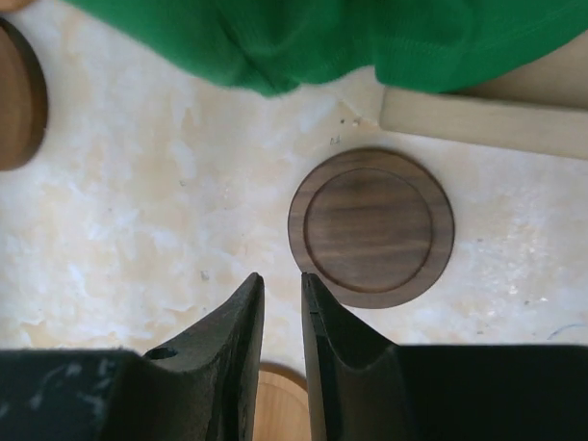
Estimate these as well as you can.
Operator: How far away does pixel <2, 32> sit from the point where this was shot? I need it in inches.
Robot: 10 inches
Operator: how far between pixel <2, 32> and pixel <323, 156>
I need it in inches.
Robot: 9 inches
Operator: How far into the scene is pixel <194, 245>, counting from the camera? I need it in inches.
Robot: 10 inches
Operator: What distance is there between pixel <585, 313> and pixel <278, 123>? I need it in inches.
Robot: 7 inches
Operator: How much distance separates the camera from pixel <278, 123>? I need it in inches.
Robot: 8 inches
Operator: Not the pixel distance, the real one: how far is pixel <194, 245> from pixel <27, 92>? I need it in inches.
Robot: 6 inches
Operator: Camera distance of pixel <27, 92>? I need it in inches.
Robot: 10 inches
